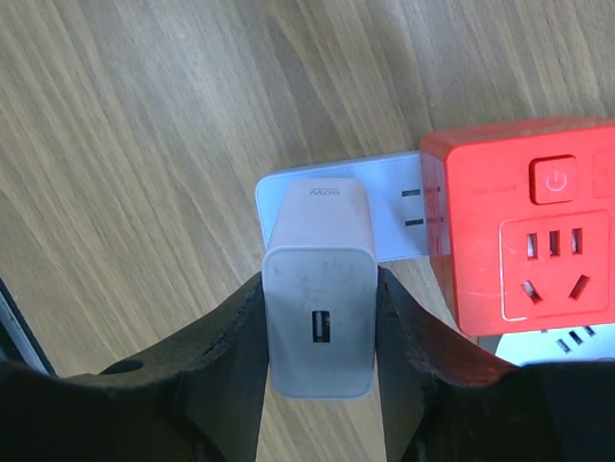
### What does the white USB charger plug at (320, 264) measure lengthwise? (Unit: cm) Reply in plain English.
At its longest, the white USB charger plug at (320, 264) measures roughly 7.4 cm.

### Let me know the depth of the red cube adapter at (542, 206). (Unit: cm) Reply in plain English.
The red cube adapter at (542, 206) sits 12.9 cm from the camera.

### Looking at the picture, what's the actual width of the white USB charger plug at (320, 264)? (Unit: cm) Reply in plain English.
The true width of the white USB charger plug at (320, 264) is 3.1 cm.

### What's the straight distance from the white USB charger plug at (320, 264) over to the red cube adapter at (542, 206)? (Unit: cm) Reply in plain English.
Measured point to point, the white USB charger plug at (320, 264) and the red cube adapter at (542, 206) are 6.5 cm apart.

